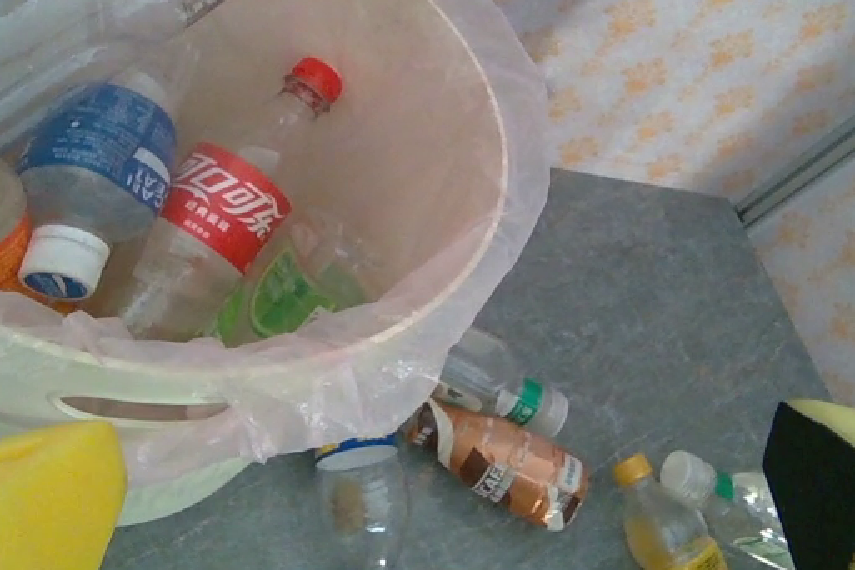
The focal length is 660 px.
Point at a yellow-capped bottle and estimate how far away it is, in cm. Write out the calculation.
Location: (677, 554)
Opposite edges: (632, 551), (700, 515)
Apparent span = √((700 - 632)² + (551 - 515)²) = 77 px
Real span ≈ 6.4 cm
Depth = focal length · real span / apparent span = 660 · 6.4 / 77 = 54.9 cm
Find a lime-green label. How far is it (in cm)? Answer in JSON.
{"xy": [287, 299], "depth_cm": 31.2}
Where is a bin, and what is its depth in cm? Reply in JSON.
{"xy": [429, 154], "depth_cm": 34.6}
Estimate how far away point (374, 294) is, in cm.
32.9
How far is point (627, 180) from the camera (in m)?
0.858
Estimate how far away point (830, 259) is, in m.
0.862
